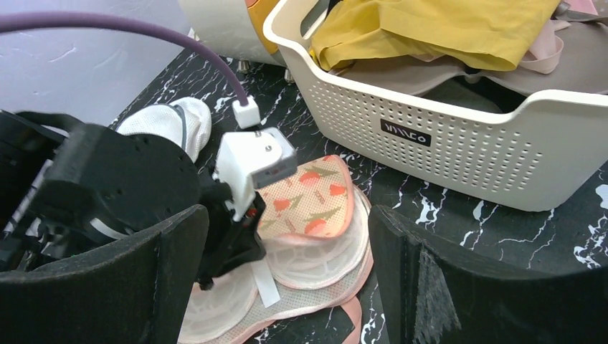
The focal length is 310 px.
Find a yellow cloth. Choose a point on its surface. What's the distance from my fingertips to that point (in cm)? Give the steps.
Where the fingertips would meet: pixel (287, 211), depth ~ 14.9 cm
Yellow cloth: pixel (482, 31), depth ~ 27.1 cm
Ahead = object depth - fingertip depth = 27.1 - 14.9 = 12.2 cm
Right of the fingertips ~ 16.5 cm
Down from the fingertips ~ -14.3 cm
Distance = sqrt(ahead**2 + right**2 + down**2) = sqrt(12.2**2 + 16.5**2 + (-14.3)**2) = 25.0 cm
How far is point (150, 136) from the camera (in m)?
0.180
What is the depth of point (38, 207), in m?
0.165
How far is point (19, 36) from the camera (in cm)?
57.8
